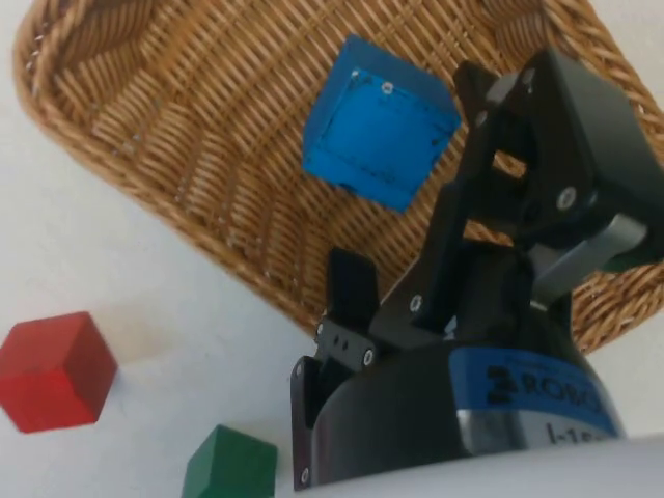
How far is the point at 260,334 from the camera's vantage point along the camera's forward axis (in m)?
0.408

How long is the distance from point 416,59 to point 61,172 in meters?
0.193

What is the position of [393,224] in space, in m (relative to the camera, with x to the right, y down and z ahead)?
(0.032, -0.019, 0.342)

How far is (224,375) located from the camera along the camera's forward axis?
1.404 ft

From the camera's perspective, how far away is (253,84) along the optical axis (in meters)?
0.296

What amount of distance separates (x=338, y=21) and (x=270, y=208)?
0.094 m

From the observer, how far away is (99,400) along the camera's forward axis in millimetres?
386

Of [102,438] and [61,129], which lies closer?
[61,129]

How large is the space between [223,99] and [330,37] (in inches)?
2.28

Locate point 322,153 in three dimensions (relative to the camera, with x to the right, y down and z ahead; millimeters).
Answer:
(-5, -44, 258)

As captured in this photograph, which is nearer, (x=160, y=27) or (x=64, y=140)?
(x=64, y=140)

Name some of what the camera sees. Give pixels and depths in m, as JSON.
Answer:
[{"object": "wicker", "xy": [188, 136], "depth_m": 0.297}, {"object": "cube", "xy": [379, 122], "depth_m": 0.251}]

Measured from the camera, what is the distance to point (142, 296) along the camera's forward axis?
1.266ft

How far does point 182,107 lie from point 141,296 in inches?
5.36

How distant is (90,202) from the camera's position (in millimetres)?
347

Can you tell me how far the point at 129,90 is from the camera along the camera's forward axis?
28.1 cm

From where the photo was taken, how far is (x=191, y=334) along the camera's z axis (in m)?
0.406
